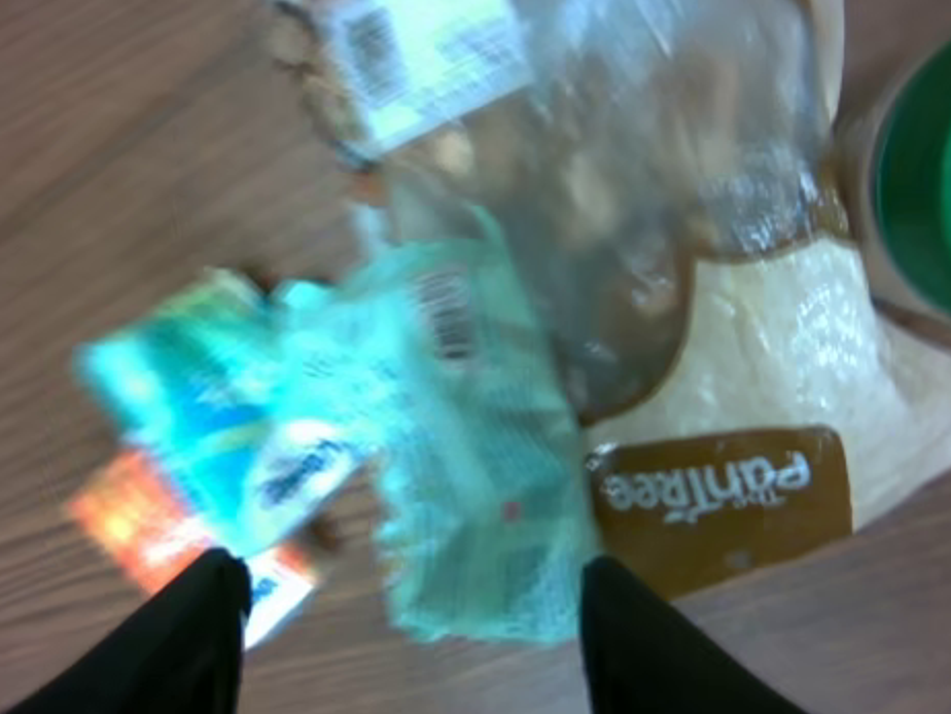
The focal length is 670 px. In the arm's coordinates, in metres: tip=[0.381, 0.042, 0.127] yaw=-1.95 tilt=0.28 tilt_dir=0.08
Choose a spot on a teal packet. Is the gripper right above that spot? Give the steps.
Teal packet: pixel (418, 359)
Spot straight below the gripper: (470, 415)
Error right in the picture ≈ -0.014 m
Error up in the picture ≈ 0.015 m
Picture right, in the arm's axes = (cos(yaw), sin(yaw)) = (cos(-1.95), sin(-1.95)) = (-0.370, -0.929)
Picture up, in the arm's axes = (-sin(yaw), cos(yaw)) = (0.929, -0.370)
Move = error right × picture right + error up × picture up = -0.014 × (-0.370, -0.929) + 0.015 × (0.929, -0.370) = (0.019, 0.007) m
New position = tip + move = (0.381, 0.042) + (0.019, 0.007) = (0.400, 0.049) m
Distance to move = √(0.019² + 0.007²) = 0.02025 m
Lined up (within 0.02 m)? 0.02025 ≥ 0.02, so no
